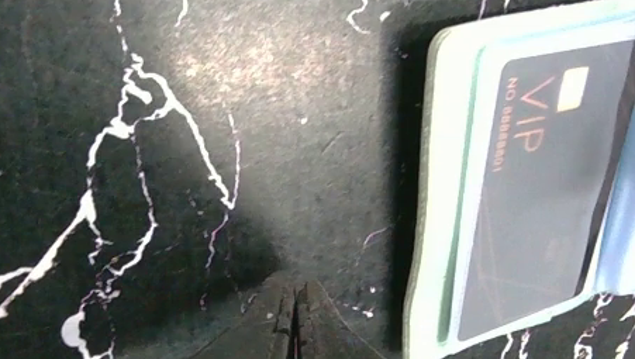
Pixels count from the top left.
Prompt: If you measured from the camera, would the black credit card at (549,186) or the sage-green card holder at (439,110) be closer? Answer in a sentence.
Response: In this photo, of the black credit card at (549,186) and the sage-green card holder at (439,110), the one closer to the camera is the sage-green card holder.

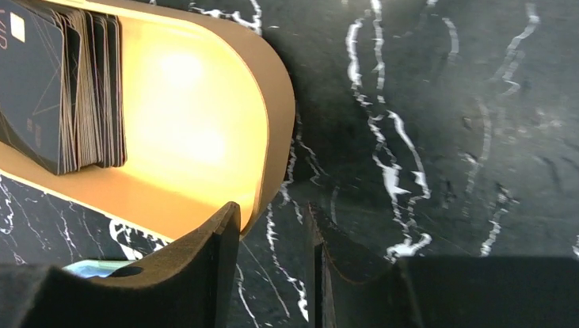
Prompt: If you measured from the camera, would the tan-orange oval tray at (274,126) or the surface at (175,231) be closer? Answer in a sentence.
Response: In this photo, of the tan-orange oval tray at (274,126) and the surface at (175,231), the one closer to the camera is the tan-orange oval tray at (274,126).

